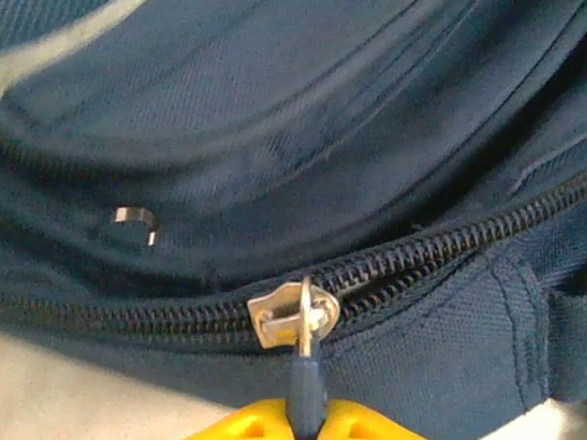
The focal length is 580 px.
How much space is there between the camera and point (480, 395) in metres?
0.116

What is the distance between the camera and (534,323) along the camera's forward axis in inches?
4.20

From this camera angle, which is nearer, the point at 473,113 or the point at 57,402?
the point at 473,113

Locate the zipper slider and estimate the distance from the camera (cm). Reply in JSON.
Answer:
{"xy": [292, 314], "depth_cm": 8.1}

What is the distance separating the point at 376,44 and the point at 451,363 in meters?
0.069

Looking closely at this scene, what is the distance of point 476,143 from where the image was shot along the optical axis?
0.120 metres

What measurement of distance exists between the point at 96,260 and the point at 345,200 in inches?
2.11

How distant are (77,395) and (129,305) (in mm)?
78

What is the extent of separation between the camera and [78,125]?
121mm

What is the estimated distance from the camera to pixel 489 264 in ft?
0.331

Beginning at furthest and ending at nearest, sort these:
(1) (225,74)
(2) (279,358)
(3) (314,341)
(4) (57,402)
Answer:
(4) (57,402), (1) (225,74), (2) (279,358), (3) (314,341)

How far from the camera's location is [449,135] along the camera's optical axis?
0.121 metres

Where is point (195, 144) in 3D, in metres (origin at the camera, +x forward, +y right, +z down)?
(0.117, -0.020, -0.015)

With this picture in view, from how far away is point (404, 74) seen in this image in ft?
0.424

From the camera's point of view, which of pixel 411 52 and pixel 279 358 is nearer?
pixel 279 358

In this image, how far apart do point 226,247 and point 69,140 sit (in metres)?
0.039

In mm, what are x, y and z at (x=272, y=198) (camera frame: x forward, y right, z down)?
(123, -4, -4)

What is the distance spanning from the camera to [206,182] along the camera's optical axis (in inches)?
4.75
